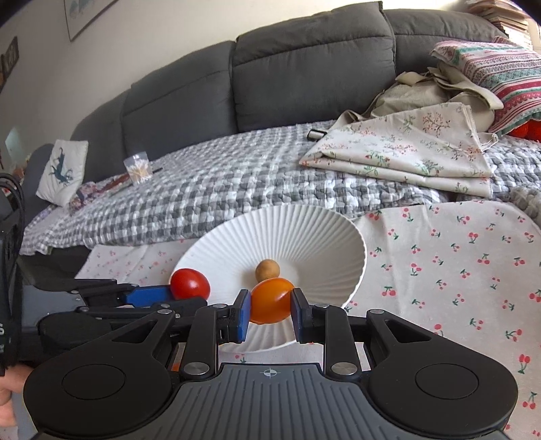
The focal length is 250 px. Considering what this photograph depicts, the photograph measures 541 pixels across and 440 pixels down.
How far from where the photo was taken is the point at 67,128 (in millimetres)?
1227

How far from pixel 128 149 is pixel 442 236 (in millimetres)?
1221

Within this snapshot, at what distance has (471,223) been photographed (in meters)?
0.24

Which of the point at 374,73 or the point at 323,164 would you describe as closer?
the point at 323,164

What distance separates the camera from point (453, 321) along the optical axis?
0.17 metres

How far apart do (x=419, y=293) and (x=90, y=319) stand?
0.906ft

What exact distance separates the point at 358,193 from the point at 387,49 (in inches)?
25.06

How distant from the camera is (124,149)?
1.02 metres

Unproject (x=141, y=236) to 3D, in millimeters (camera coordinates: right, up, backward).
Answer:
(-252, -4, -445)

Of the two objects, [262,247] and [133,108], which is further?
[133,108]

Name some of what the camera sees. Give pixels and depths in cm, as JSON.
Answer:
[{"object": "orange tomato", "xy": [271, 300], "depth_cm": 13.1}]

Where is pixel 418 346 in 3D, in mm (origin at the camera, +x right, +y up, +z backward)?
(43, -33, -60)

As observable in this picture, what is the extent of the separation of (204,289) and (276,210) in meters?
0.16

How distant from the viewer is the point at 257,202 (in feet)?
1.25

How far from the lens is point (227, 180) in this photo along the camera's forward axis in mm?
431

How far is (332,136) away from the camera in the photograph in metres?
0.45

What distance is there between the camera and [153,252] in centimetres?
41.9

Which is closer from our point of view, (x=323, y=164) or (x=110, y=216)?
(x=323, y=164)
